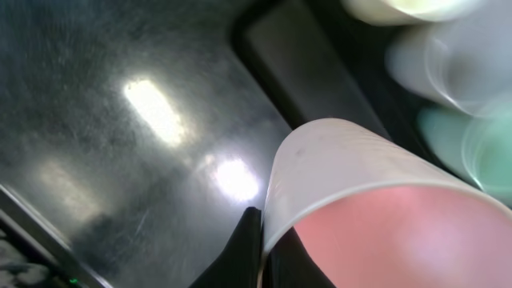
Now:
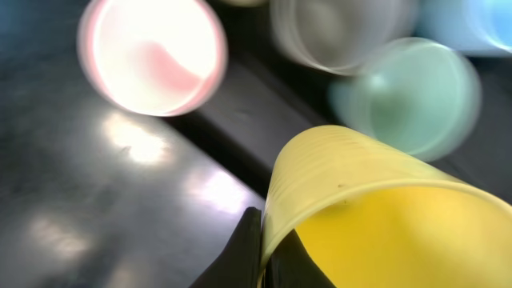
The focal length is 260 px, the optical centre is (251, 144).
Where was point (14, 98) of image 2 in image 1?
[144, 58]
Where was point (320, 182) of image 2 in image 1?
moved
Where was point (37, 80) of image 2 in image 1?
[168, 47]
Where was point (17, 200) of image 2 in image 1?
[115, 150]
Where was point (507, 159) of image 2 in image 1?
out of view
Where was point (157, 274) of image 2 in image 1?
[214, 247]
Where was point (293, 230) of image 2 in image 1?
on the gripper
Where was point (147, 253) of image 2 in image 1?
[213, 226]
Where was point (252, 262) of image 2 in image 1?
on the gripper
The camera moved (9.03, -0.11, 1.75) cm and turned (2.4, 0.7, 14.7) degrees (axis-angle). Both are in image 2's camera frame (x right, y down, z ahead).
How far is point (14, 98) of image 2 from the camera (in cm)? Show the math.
Match in image 1: (144, 58)
Lens distortion: small
Corrected for the turn = (144, 58) rotated by (-2.4, -0.7, -14.7) degrees = (125, 99)
Shift in x = 125 − 14 = 111 px
Pixels from centre = 125 − 251 = -126 px
Depth = (focal length × move right − pixels from centre × move ahead) / shift = (260 × 9.03 − (-126) × 1.75) / 111 = (2347.8 − (-220.5)) / 111 = 2568.3 / 111 = 23.1 cm
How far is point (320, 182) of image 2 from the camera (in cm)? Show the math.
Match in image 1: it moved, so can't triangulate
Depth by eye ≈ 8.2 cm
